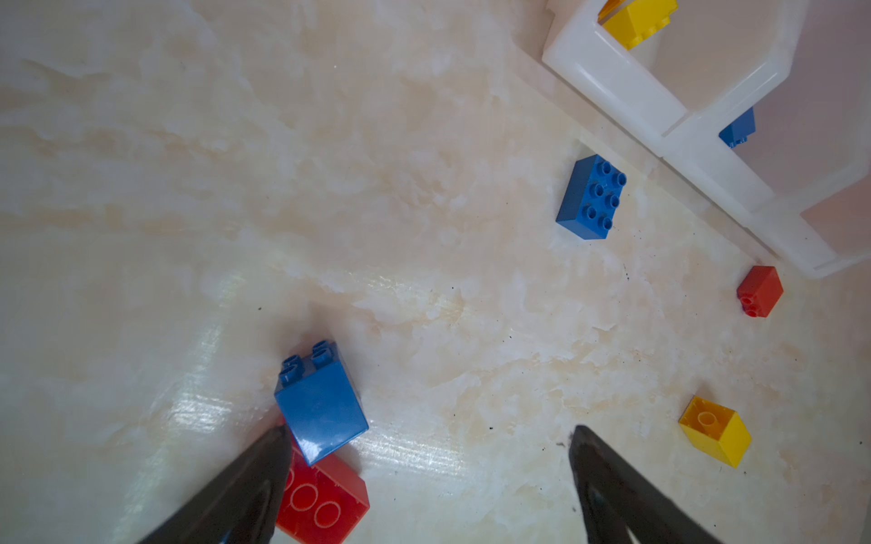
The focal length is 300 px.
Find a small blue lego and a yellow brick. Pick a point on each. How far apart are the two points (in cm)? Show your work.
Small blue lego: at (315, 395), depth ≈ 14.5 cm
Yellow brick: at (715, 429), depth ≈ 26.6 cm
Difference across the image ≈ 31.4 cm
Depth difference = 26.6 - 14.5 = 12.1 cm
Straight-line distance = sqrt(difference across the image^2 + depth difference^2) = sqrt(31.4^2 + 12.1^2) = 33.7 cm
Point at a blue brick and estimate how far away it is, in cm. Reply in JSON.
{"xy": [739, 134], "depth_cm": 24.3}
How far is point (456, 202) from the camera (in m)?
0.20
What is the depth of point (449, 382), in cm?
20.4
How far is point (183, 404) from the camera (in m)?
0.15
